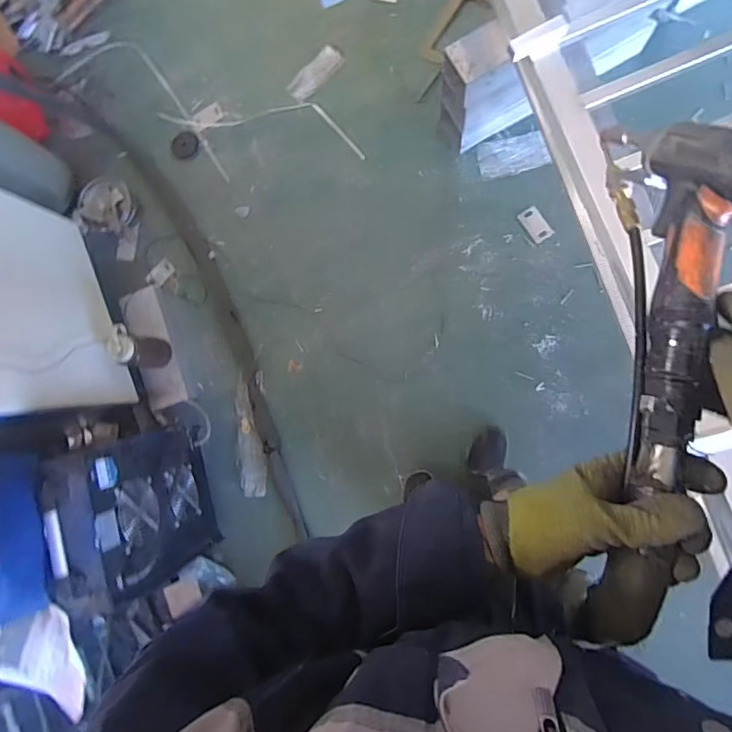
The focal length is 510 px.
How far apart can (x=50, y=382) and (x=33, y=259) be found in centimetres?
27.8

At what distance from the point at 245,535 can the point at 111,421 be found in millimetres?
467

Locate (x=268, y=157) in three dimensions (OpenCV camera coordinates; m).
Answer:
(-0.273, -0.583, 1.384)

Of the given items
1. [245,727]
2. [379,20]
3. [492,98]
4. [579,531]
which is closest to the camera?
[245,727]

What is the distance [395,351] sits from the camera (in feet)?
4.474

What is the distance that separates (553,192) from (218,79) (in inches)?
38.41

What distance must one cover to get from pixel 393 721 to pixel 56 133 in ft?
5.210

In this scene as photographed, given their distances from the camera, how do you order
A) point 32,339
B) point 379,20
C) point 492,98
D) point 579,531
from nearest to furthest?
1. point 579,531
2. point 32,339
3. point 492,98
4. point 379,20

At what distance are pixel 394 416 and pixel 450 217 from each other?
0.550 metres

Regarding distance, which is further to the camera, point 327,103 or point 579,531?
point 327,103

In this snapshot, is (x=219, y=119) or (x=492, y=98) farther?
(x=219, y=119)

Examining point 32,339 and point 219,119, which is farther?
point 219,119

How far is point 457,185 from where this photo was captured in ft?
4.380

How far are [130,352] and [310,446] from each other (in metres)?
0.514

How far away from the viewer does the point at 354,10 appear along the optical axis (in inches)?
52.03

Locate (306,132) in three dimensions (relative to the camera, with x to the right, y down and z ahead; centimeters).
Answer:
(-16.6, -64.5, 136.8)

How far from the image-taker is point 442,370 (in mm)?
1358

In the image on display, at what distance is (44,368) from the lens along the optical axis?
1018 millimetres

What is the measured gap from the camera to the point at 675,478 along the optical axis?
381 mm

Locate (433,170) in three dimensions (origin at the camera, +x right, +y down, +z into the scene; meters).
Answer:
(0.180, -0.523, 1.342)

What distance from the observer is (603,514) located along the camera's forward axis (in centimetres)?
36.5

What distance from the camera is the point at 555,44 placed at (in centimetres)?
85.7

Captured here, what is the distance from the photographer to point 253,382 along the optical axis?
137.6 centimetres
